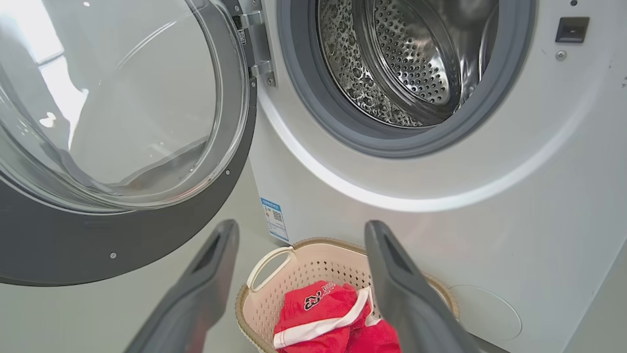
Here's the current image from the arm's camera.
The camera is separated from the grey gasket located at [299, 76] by 52.0 cm.
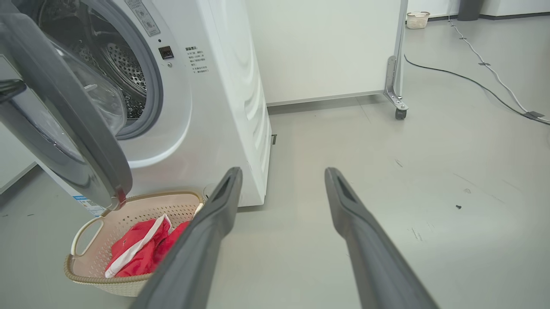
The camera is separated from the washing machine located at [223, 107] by 44.5 cm.
